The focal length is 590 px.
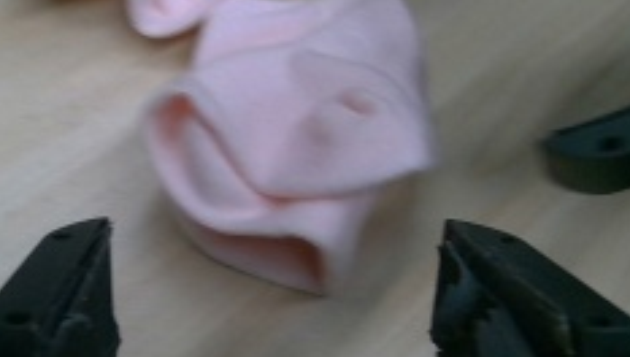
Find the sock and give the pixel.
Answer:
(296,136)

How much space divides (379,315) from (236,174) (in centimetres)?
5.5

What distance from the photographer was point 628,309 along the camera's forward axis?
0.178 meters

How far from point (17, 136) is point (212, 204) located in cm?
6.0

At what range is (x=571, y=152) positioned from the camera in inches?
4.91

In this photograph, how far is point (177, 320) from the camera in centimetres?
13.4

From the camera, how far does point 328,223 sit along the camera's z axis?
0.410 feet

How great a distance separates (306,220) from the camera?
0.125 meters

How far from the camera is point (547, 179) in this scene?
193 mm

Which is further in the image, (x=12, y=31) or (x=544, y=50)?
(x=544, y=50)

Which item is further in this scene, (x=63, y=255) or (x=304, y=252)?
(x=304, y=252)

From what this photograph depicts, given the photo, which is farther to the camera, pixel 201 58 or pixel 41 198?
pixel 201 58

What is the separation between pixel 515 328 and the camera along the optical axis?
3.07 inches

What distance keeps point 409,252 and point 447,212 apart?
0.064ft

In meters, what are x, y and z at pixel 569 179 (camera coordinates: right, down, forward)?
(0.052, 0.001, 0.131)

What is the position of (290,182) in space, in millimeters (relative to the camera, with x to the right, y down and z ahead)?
(-6, 1, 126)

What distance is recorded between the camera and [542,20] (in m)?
0.232
